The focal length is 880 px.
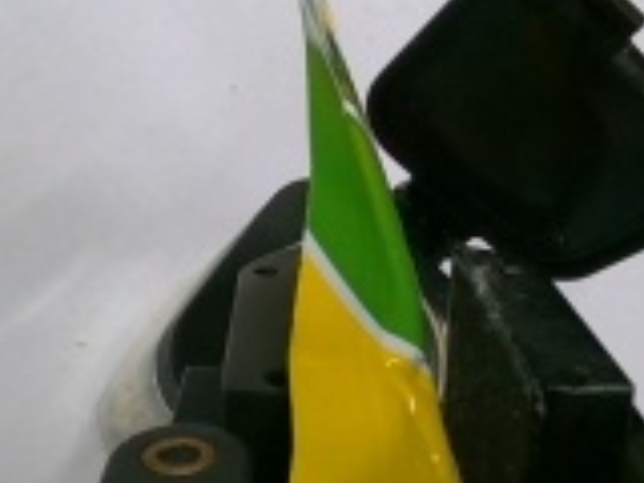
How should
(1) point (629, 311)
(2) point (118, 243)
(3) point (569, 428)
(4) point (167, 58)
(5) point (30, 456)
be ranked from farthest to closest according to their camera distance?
(1) point (629, 311) → (4) point (167, 58) → (2) point (118, 243) → (5) point (30, 456) → (3) point (569, 428)

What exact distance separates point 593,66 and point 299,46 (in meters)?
0.18

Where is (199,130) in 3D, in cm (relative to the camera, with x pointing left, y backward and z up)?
(4.3, -31.2, 3.9)

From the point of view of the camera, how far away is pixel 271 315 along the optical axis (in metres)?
0.11

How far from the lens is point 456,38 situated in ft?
0.64

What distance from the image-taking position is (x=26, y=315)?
263mm

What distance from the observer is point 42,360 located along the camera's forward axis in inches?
10.24

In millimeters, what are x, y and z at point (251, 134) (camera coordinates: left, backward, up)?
(26, -321, 38)

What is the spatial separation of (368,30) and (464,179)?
0.520 feet

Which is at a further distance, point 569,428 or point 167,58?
point 167,58

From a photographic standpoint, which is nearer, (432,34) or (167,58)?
(432,34)

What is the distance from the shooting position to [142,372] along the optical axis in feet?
0.90

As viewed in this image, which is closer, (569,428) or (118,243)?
(569,428)

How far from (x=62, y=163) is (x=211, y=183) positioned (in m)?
0.05

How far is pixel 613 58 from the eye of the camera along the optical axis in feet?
0.59

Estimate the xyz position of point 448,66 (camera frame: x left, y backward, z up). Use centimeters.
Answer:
(-2.8, -20.1, 3.9)

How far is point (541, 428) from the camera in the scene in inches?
3.14

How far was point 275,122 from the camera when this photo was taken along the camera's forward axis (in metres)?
0.33

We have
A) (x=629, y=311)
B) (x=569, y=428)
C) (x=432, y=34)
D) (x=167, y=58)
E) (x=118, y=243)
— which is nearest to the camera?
(x=569, y=428)

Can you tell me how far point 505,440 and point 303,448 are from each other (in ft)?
0.07

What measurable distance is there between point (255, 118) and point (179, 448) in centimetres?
25.6

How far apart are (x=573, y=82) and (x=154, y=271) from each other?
0.15m

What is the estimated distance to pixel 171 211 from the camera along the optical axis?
0.972 feet
